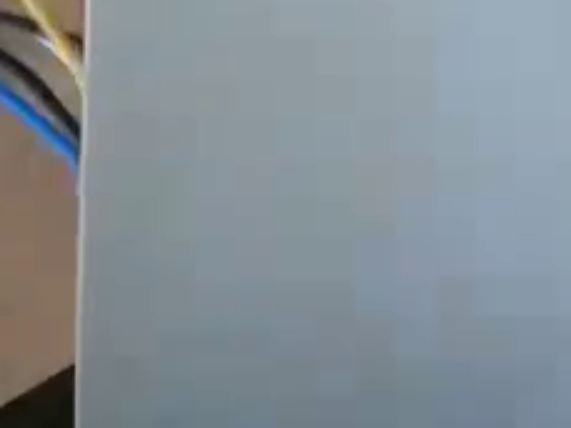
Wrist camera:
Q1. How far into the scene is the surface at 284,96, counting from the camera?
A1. 7.6 centimetres

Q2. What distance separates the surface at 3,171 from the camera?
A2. 14.1 centimetres

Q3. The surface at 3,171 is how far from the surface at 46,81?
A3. 1.8 centimetres

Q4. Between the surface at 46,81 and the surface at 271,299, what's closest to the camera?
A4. the surface at 271,299

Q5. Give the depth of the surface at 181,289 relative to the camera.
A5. 7.3 centimetres

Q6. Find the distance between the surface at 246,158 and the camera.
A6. 7.5 centimetres

